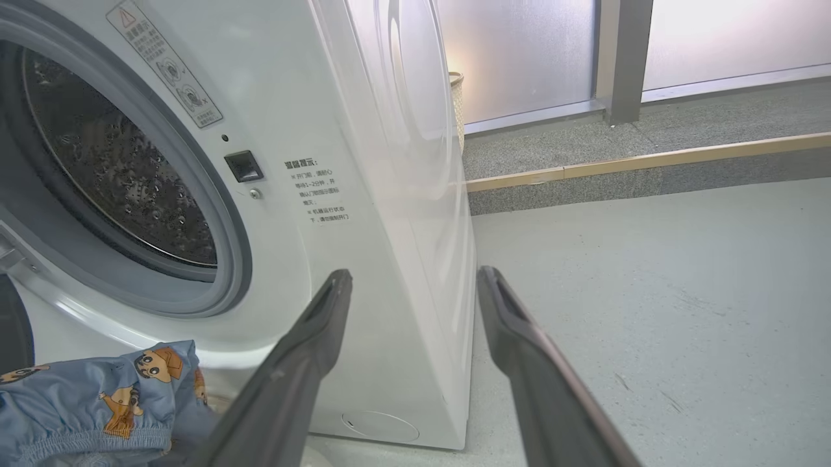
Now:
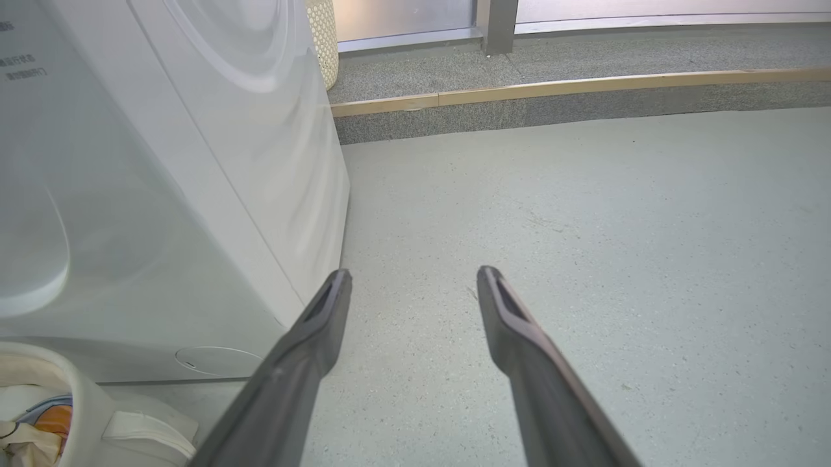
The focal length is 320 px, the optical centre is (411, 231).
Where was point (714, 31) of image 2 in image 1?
out of view
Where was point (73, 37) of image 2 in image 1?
[372, 185]
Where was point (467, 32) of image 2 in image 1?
[587, 105]
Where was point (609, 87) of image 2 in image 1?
[764, 150]
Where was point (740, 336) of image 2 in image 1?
out of view
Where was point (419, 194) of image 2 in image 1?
[547, 267]
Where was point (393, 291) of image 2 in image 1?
hidden
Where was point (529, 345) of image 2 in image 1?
on the gripper
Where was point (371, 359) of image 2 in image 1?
[513, 442]
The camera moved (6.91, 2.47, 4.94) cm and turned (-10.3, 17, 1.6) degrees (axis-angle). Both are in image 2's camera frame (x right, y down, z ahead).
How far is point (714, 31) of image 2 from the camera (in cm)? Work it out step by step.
In image 1: out of view, so can't triangulate
Depth: about 100.4 cm
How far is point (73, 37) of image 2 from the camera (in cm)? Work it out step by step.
In image 1: (372, 185)
Lens distortion: too large to triangulate
Depth: about 13.8 cm
